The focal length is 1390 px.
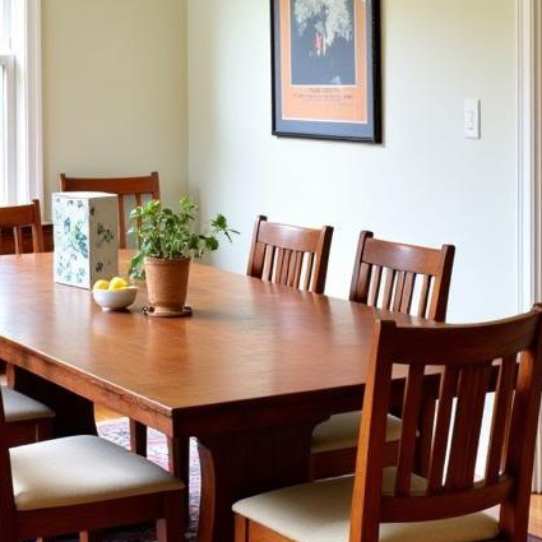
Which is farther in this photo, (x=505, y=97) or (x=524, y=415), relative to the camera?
(x=505, y=97)

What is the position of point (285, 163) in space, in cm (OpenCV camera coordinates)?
(6, -45, 584)

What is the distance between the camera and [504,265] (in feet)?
15.4

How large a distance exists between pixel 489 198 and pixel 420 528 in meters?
2.22

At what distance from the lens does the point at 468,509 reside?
2.67 metres

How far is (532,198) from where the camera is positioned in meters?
4.55

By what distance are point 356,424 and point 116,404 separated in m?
1.02

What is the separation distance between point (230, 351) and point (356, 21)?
2463 millimetres

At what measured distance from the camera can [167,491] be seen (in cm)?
307

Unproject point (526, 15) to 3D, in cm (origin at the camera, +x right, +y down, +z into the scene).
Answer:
(82, -82, 451)

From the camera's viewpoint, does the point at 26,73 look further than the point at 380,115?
Yes

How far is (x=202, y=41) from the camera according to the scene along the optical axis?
6.43 m

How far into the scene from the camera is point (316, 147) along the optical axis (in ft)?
18.4

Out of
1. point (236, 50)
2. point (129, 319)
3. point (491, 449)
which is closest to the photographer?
point (491, 449)

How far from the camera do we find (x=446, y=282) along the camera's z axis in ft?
11.5

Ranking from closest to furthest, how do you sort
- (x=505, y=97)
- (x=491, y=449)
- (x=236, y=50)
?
(x=491, y=449)
(x=505, y=97)
(x=236, y=50)

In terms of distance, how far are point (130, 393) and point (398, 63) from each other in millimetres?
2701

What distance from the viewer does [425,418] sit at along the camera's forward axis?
2.73 meters

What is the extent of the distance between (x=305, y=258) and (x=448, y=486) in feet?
5.25

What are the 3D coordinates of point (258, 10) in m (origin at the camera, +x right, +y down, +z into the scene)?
(-0.06, -1.11, 5.93)

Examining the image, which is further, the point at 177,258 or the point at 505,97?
the point at 505,97

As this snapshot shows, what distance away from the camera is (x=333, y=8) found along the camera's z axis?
5.40 metres

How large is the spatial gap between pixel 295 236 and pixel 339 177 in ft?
4.34
